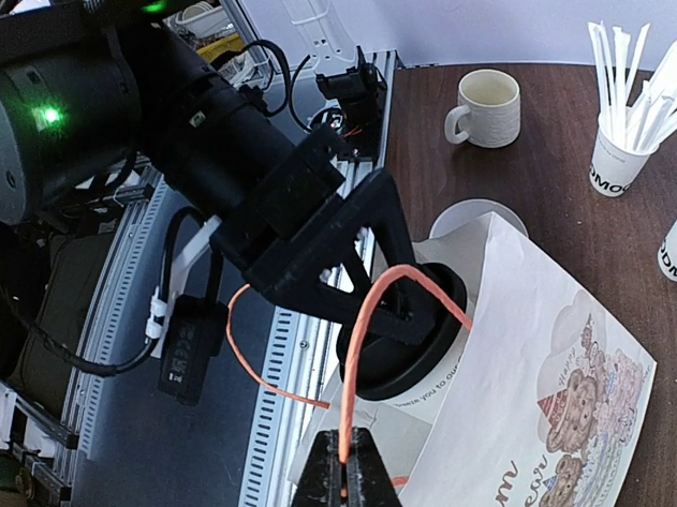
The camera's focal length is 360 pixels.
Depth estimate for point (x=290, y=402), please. Around 43.4 centimetres
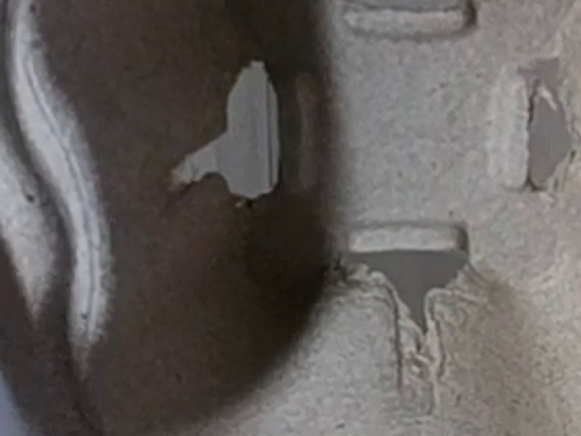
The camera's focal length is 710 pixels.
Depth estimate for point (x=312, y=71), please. Around 10.2 centimetres
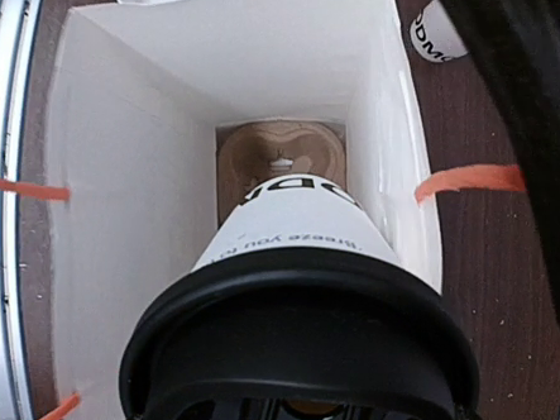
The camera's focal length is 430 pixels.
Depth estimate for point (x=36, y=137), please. Around 34.8 centimetres
